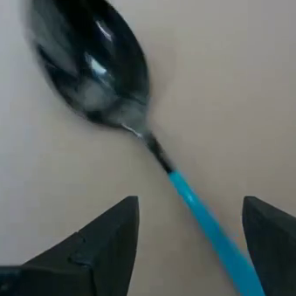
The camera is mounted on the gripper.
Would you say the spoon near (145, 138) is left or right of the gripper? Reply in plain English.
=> From what I can see, left.
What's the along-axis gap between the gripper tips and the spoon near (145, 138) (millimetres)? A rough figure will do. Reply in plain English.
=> About 31 mm along the axis.
